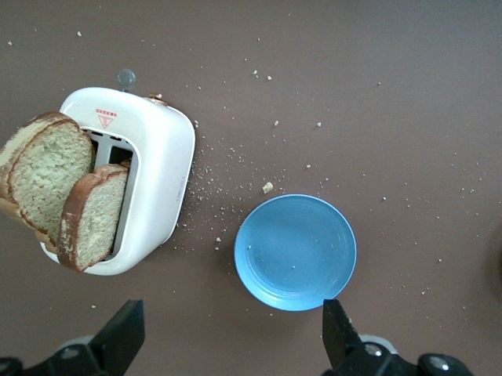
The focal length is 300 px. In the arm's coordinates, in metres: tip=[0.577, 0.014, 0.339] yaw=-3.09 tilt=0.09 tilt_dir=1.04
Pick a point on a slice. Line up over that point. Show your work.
Slice: at (92, 205)
Where the gripper would land: (257, 195)
Offset right in the picture ≈ -0.151 m
Offset up in the picture ≈ 0.030 m (as if seen from straight overhead; perspective puts the point's pixel below the landing spot)
Picture right, in the arm's axes = (cos(yaw), sin(yaw)) = (cos(-3.09), sin(-3.09)) = (-0.999, -0.052)
Picture up, in the arm's axes = (-sin(yaw), cos(yaw)) = (0.052, -0.999)
Move = offset right · picture right + offset up · picture up = -0.151 · (-0.999, -0.052) + 0.030 · (0.052, -0.999) = (0.152, -0.022) m
New position = tip + move = (0.577, 0.014) + (0.152, -0.022) = (0.729, -0.008) m
Length of the move = √(0.152² + (-0.022)²) = 0.154 m
Lined up before the move (within 0.02 m)? 0.154 ≥ 0.02, so no
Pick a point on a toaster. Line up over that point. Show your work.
Toaster: at (128, 125)
Where the gripper would land: (257, 195)
Offset right in the picture ≈ -0.136 m
Offset up in the picture ≈ 0.108 m
Picture right, in the arm's axes = (cos(yaw), sin(yaw)) = (cos(-3.09), sin(-3.09)) = (-0.999, -0.052)
Picture up, in the arm's axes = (-sin(yaw), cos(yaw)) = (0.052, -0.999)
Move = offset right · picture right + offset up · picture up = -0.136 · (-0.999, -0.052) + 0.108 · (0.052, -0.999) = (0.141, -0.101) m
New position = tip + move = (0.577, 0.014) + (0.141, -0.101) = (0.718, -0.087) m
Length of the move = √(0.141² + (-0.101)²) = 0.173 m
Lined up before the move (within 0.02 m)? 0.173 ≥ 0.02, so no
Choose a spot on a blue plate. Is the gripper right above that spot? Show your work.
Blue plate: at (295, 254)
Where the gripper would land: (257, 195)
Offset right in the picture ≈ 0.061 m
Offset up in the picture ≈ -0.100 m
Picture right, in the arm's axes = (cos(yaw), sin(yaw)) = (cos(-3.09), sin(-3.09)) = (-0.999, -0.052)
Picture up, in the arm's axes = (-sin(yaw), cos(yaw)) = (0.052, -0.999)
Move = offset right · picture right + offset up · picture up = 0.061 · (-0.999, -0.052) + (-0.100) · (0.052, -0.999) = (-0.066, 0.097) m
New position = tip + move = (0.577, 0.014) + (-0.066, 0.097) = (0.511, 0.111) m
Length of the move = √((-0.066)² + 0.097²) = 0.117 m
Lined up (within 0.02 m)? 0.117 ≥ 0.02, so no
